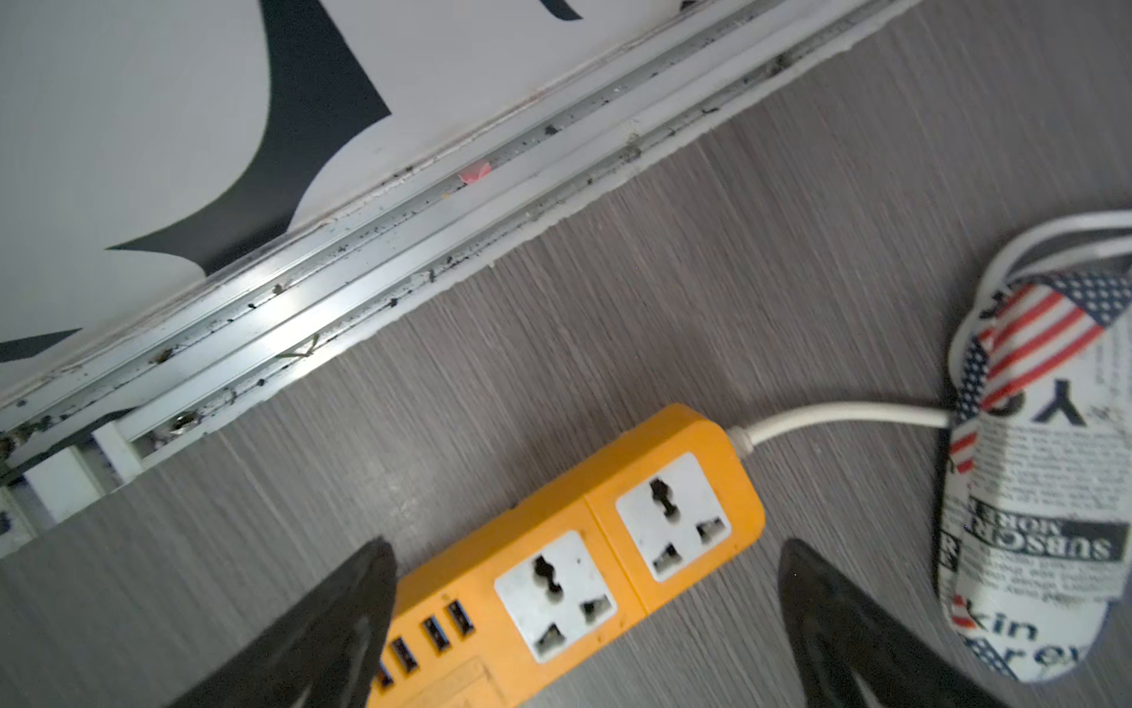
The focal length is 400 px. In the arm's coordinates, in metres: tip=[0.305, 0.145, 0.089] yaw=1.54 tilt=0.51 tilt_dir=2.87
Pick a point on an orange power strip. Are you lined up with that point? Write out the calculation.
Orange power strip: pixel (552, 508)
Going straight down, the gripper lands at: (561, 506)
Gap right in the image ≈ -0.003 m
Gap up in the image ≈ -0.002 m
Image right, in the arm's axes = (cos(yaw), sin(yaw)) = (cos(1.54), sin(1.54)) = (0.031, 1.000)
Image up, in the arm's axes = (-sin(yaw), cos(yaw)) = (-1.000, 0.031)
Move = gap right × image right + gap up × image up = -0.003 × (0.031, 1.000) + (-0.002) × (-1.000, 0.031) = (0.002, -0.003) m
Goal = tip + move = (0.305, 0.145) + (0.002, -0.003) = (0.307, 0.142) m
Length of the move = √(0.002² + (-0.003)²) = 0.004 m
Lined up (within 0.02 m)? 0.004 < 0.02, so yes
